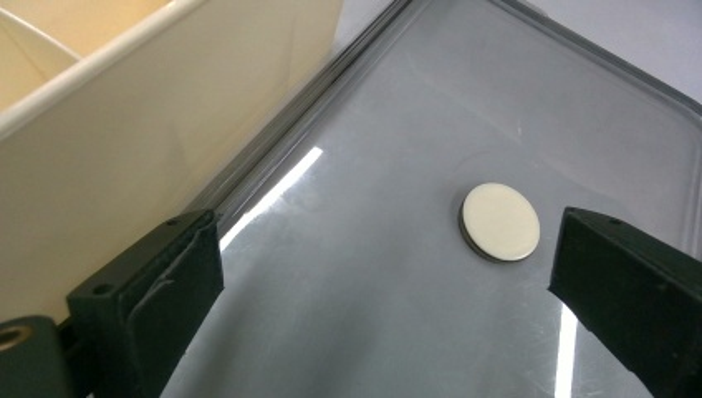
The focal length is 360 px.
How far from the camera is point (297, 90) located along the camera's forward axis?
0.16 m

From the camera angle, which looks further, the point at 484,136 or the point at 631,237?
the point at 484,136

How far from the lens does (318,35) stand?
154 mm

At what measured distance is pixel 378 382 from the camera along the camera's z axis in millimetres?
121

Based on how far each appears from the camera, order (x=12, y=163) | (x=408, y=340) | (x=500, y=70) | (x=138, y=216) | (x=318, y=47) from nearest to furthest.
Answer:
(x=12, y=163), (x=138, y=216), (x=408, y=340), (x=318, y=47), (x=500, y=70)

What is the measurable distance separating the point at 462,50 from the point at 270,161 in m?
0.13

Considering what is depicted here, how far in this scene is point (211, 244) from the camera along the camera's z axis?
0.263 feet

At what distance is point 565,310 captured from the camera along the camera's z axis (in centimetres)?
14.5

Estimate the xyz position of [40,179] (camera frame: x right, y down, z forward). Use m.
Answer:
(-0.060, -0.004, 0.069)

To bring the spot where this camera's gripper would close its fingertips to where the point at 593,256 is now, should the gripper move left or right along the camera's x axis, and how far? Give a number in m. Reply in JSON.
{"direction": "right", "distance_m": 0.043}

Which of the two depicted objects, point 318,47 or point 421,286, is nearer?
point 421,286

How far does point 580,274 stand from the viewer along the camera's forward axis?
0.263 feet

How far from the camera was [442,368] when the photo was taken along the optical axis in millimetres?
127

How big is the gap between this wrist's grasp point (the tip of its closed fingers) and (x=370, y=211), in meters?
0.03

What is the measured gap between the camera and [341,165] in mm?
154

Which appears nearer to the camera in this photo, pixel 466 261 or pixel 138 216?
pixel 138 216

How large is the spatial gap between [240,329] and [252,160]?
0.213 ft

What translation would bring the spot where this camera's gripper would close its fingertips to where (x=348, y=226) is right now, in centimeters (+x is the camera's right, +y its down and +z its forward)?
(-1.1, 0.3, 2.9)

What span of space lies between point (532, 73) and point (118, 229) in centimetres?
21.4

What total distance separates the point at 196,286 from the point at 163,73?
0.159 feet

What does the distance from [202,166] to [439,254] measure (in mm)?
96

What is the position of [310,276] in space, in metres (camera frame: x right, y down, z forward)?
(-0.015, 0.028, 0.132)

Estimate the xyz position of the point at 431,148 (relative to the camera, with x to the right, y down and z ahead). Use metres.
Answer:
(0.037, -0.024, 0.167)

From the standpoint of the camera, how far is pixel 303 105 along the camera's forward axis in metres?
0.16

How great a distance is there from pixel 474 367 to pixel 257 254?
0.290ft

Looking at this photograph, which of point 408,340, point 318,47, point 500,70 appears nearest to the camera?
point 408,340

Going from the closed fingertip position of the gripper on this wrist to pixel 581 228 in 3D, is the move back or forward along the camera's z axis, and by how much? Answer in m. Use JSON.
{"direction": "back", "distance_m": 0.034}
